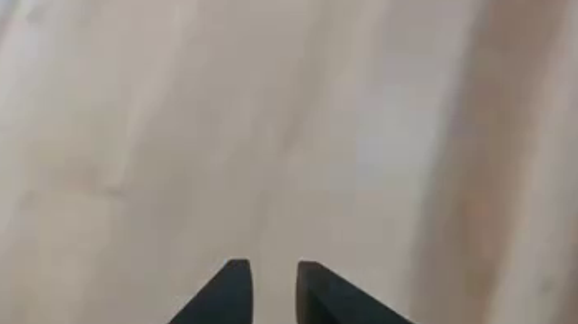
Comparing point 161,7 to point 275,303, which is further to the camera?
point 161,7

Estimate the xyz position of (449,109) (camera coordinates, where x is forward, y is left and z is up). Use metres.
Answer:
(0.271, -0.076, 0.024)

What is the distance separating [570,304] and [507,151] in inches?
2.92

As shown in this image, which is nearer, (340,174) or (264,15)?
(340,174)

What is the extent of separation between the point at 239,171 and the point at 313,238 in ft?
0.158

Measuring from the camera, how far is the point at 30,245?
245 millimetres

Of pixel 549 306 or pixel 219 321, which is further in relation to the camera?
pixel 549 306

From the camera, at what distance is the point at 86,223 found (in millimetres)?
249

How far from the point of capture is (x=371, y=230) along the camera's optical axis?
253 mm

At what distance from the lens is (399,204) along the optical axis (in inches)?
10.12

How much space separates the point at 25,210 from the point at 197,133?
0.093 m

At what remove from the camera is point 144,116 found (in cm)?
26.5

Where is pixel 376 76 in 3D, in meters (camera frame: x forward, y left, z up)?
(0.275, -0.042, 0.041)

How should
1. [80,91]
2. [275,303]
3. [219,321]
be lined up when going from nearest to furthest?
[219,321] < [275,303] < [80,91]

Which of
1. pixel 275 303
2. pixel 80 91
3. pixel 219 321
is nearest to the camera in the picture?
pixel 219 321

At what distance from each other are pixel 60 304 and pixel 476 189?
7.97 inches

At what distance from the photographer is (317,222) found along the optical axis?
253 mm

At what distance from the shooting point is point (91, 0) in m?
0.282

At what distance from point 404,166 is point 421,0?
8.8 centimetres

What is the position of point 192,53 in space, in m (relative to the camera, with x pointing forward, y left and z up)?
(0.275, 0.050, 0.055)

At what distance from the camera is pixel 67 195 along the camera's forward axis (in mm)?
253

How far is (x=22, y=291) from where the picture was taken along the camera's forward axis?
239 millimetres

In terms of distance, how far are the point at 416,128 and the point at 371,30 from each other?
0.055 metres
